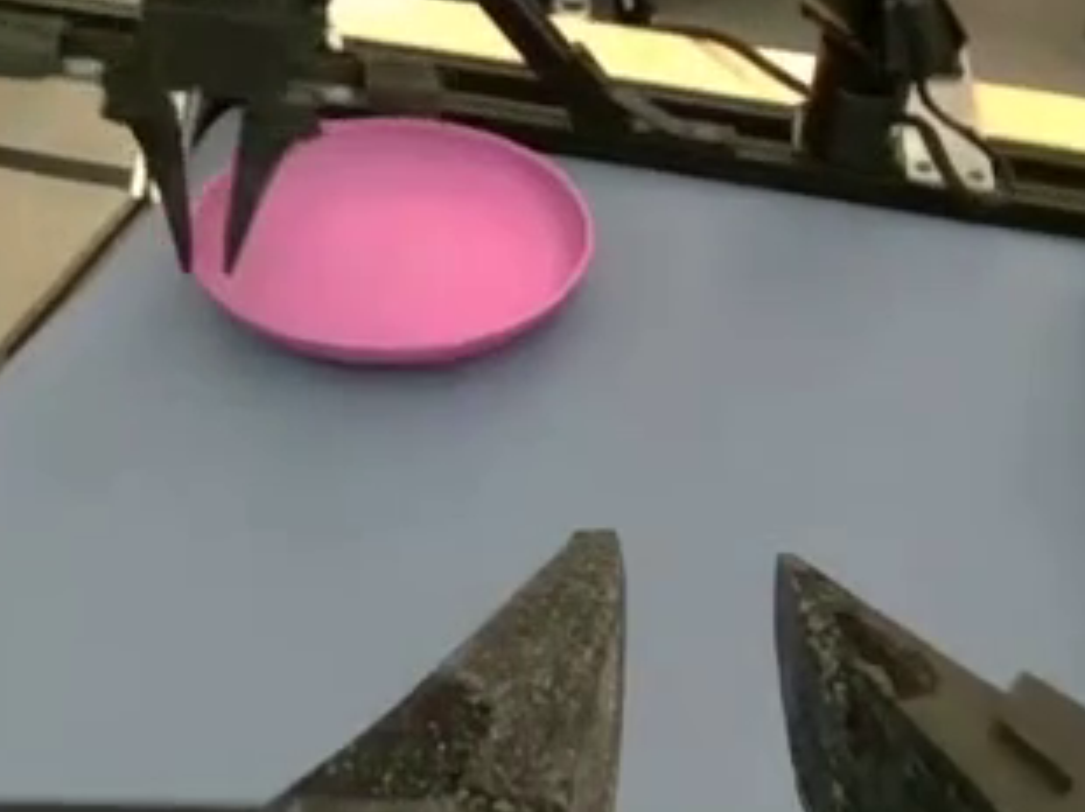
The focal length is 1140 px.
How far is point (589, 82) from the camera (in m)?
0.63
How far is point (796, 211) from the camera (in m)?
0.63
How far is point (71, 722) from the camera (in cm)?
36.6
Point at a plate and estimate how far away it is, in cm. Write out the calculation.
Location: (414, 253)
Edges: (194, 241), (593, 241)
Size in the image = 593 - 194 = 399 px
Physical size ≈ 18.8 cm
Distance = focal length · physical size / size in the image = 1140 · 18.8 / 399 = 53.7 cm
